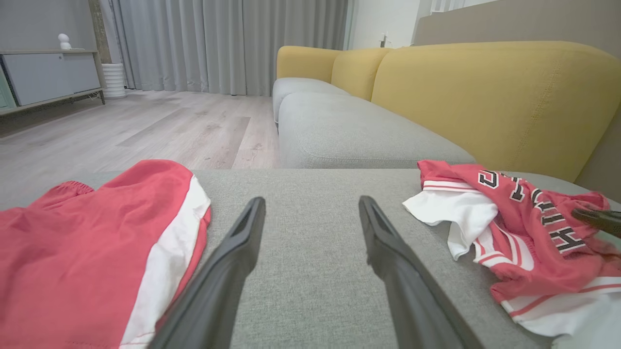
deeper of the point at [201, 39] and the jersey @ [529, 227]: the point at [201, 39]
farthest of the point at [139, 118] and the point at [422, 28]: the point at [139, 118]
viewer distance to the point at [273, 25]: 307 cm
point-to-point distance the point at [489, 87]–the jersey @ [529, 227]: 67 cm
